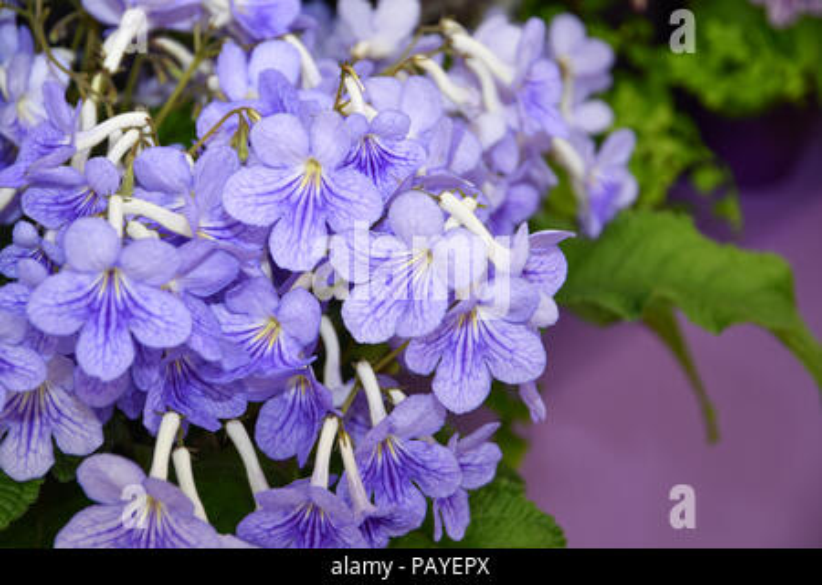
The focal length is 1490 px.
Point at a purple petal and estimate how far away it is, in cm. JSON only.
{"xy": [73, 423], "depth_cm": 33.9}
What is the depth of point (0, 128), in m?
0.386
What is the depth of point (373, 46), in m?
0.414
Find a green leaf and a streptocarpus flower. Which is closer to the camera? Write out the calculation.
Green leaf: pixel (497, 521), depth ≈ 39.5 cm
Streptocarpus flower: pixel (110, 298), depth ≈ 30.6 cm
Comparison: 30.6 < 39.5
Closer: streptocarpus flower
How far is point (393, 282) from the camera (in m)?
0.318
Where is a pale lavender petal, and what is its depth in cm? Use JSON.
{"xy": [258, 194], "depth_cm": 31.9}
